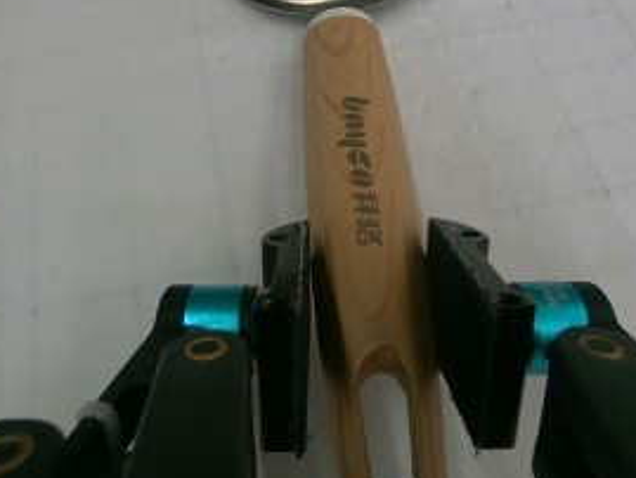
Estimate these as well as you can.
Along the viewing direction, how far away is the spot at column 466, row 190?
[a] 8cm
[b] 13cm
b
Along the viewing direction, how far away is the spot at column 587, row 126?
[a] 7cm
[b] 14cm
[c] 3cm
b
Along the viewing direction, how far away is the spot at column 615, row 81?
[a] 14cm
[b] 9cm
a
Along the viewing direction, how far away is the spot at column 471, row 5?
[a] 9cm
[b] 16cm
b
